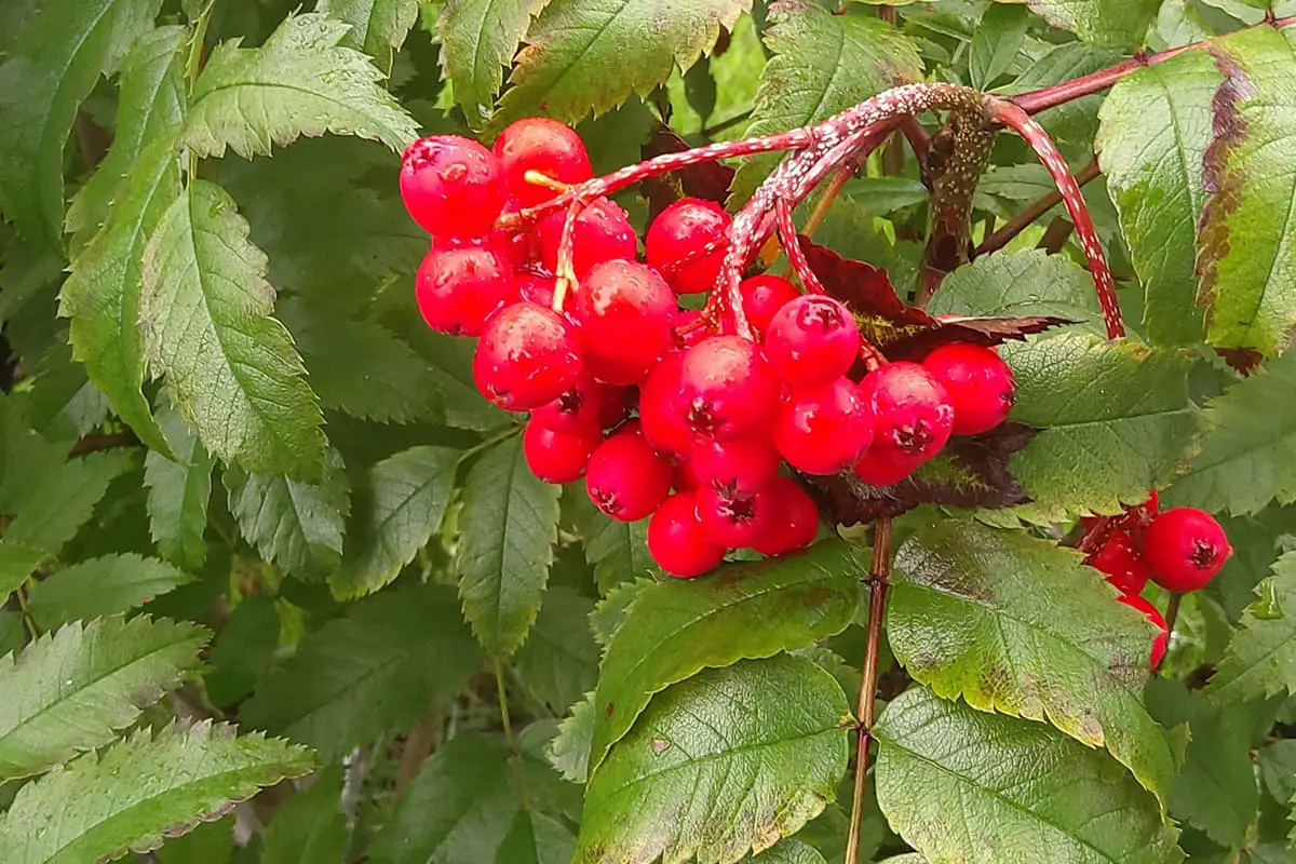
Q: How long is the cluster of red berries located at (665, 362), measured along its longest visible side in meters? Format: JSON
A: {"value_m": 0.047}
Q: What's the camera's distance to the ripe red berry located at (623, 320) in meters? Format: JSON
A: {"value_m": 0.134}
Q: Measure longest side of the small green leaflet located at (226, 338). I need it in meters. Format: JSON
A: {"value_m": 0.027}
Q: Measure the width of the small green leaflet located at (226, 338) from the image. I need it in meters. Format: JSON
A: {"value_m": 0.013}
Q: Next, the distance between the cluster of red berries located at (665, 362) and the ripe red berry located at (623, 320). I need it in meters. Format: JSON
A: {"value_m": 0.005}
